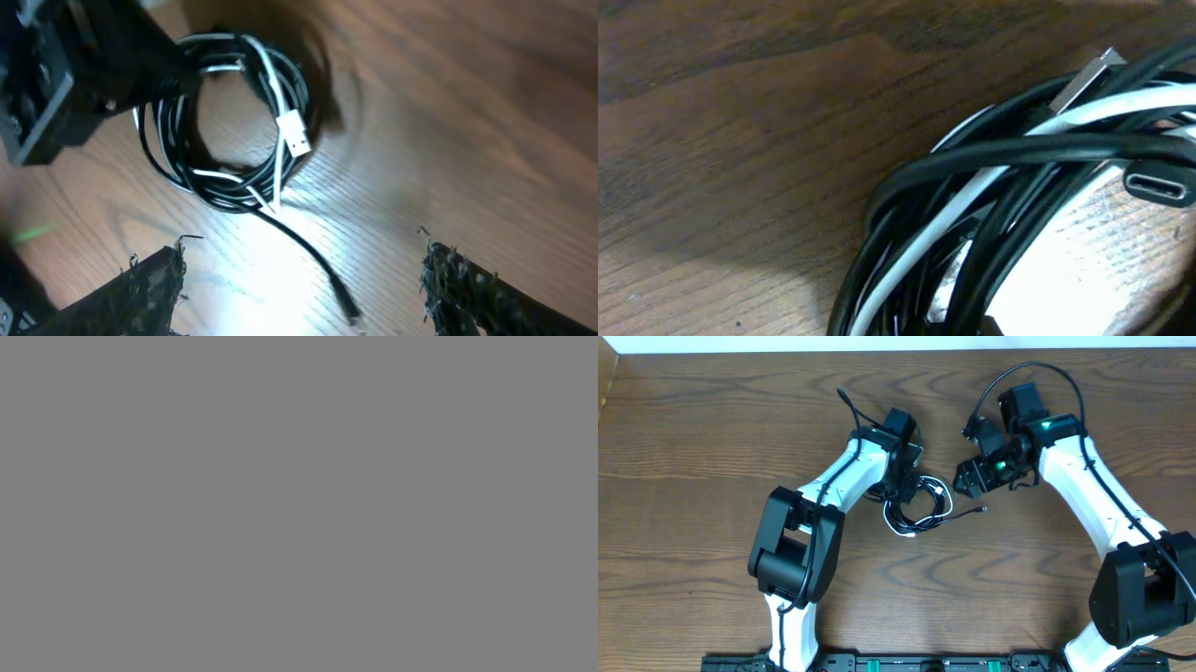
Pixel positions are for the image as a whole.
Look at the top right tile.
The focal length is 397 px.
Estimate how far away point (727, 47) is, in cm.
8.2
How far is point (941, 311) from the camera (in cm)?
10.6
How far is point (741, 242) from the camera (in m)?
0.098
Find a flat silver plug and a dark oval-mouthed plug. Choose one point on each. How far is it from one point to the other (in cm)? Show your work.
Flat silver plug: at (1084, 79), depth ≈ 8.1 cm
Dark oval-mouthed plug: at (1165, 183), depth ≈ 7.6 cm
Offset across the image ≈ 2.6 cm
Depth offset = 8.1 − 7.6 = 0.5 cm
Distance = √(offset across the image² + depth offset²) = √(2.6² + 0.5²) = 2.6 cm
